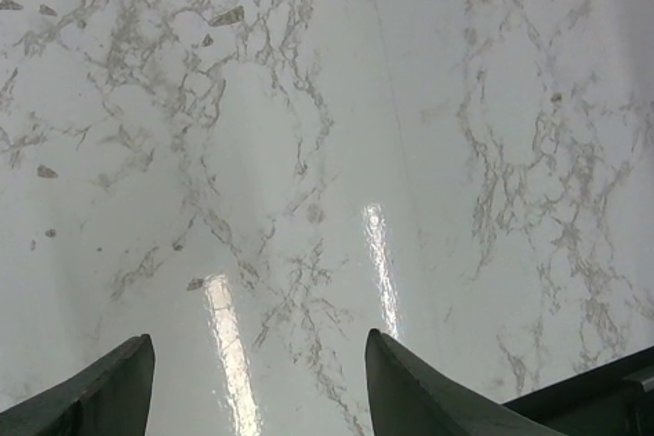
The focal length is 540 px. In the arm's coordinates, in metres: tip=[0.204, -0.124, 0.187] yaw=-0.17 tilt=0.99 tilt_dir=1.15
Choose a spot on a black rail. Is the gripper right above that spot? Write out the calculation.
Black rail: pixel (587, 388)
Spot straight below the gripper: (151, 331)
Error right in the picture ≈ 0.364 m
Error up in the picture ≈ -0.053 m
Picture right, in the arm's axes = (cos(yaw), sin(yaw)) = (cos(-0.17), sin(-0.17)) = (0.986, -0.169)
Picture up, in the arm's axes = (-sin(yaw), cos(yaw)) = (0.169, 0.986)
Move = error right × picture right + error up × picture up = 0.364 × (0.986, -0.169) + (-0.053) × (0.169, 0.986) = (0.350, -0.114) m
Goal = tip + move = (0.204, -0.124) + (0.350, -0.114) = (0.554, -0.238) m
Length of the move = √(0.350² + (-0.114)²) = 0.368 m
Lined up (within 0.02 m)? 0.368 ≥ 0.02, so no
